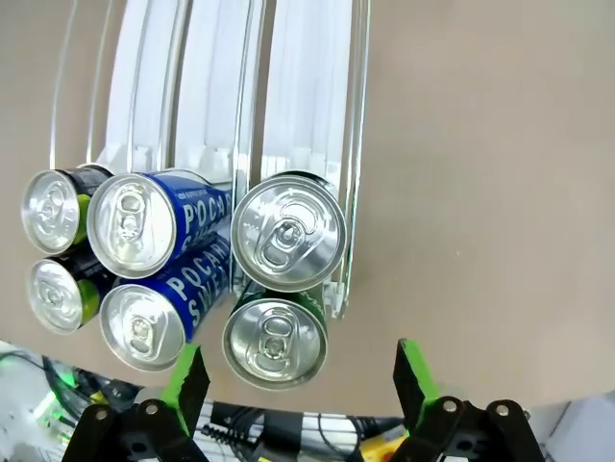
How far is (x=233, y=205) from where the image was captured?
11.15 inches

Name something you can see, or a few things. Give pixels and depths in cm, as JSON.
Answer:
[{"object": "Pocari can", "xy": [144, 326], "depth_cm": 16.2}]

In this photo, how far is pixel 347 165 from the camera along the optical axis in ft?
0.927

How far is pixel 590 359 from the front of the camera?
32.3 cm

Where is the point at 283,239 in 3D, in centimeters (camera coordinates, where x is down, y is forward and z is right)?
(0.0, 15.2, -1.1)

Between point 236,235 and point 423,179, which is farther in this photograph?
point 423,179

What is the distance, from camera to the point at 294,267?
0.507ft

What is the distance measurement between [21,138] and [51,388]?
1.514 feet

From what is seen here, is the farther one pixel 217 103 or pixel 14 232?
pixel 14 232

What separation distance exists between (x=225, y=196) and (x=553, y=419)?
80.24 inches

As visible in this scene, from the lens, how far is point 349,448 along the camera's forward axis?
51.3cm

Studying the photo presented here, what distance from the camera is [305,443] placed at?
50.8 centimetres

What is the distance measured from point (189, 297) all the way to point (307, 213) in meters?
0.080

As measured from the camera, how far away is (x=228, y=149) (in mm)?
277

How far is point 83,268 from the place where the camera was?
0.633 ft

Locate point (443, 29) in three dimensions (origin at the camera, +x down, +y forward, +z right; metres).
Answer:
(-0.187, 0.257, 0.121)

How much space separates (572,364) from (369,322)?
0.919 ft

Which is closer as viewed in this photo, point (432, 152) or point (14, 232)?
point (432, 152)
